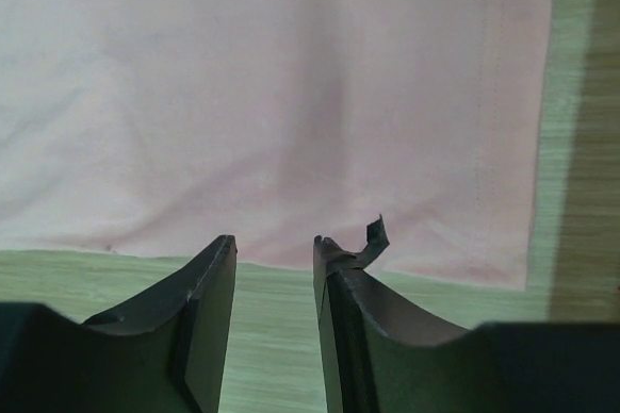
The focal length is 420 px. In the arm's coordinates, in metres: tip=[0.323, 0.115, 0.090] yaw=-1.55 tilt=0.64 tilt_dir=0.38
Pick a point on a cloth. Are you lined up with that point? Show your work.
Cloth: pixel (149, 98)
Spot straight below the gripper: (312, 192)
Error right in the image ≈ -0.090 m
Error up in the image ≈ 0.047 m
Image right, in the arm's axes = (cos(yaw), sin(yaw)) = (cos(-1.55), sin(-1.55)) = (0.021, -1.000)
Image up, in the arm's axes = (-sin(yaw), cos(yaw)) = (1.000, 0.021)
Move = error right × image right + error up × image up = -0.090 × (0.021, -1.000) + 0.047 × (1.000, 0.021) = (0.045, 0.091) m
New position = tip + move = (0.323, 0.115) + (0.045, 0.091) = (0.368, 0.206) m
Distance to move = √(0.045² + 0.091²) = 0.102 m
Lined up (within 0.02 m)? 0.102 ≥ 0.02, so no
